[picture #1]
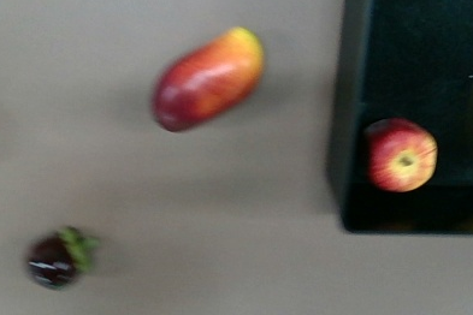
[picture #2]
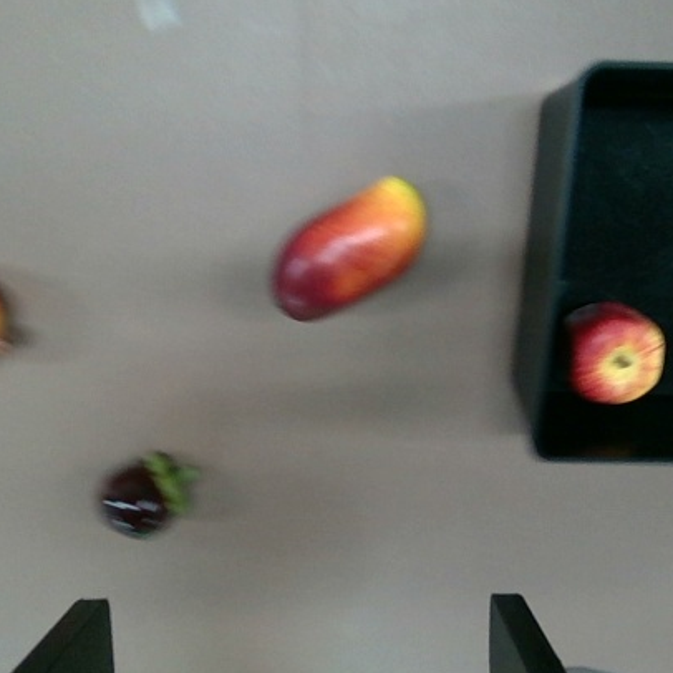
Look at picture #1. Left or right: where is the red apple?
right
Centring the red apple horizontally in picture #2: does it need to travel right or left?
left
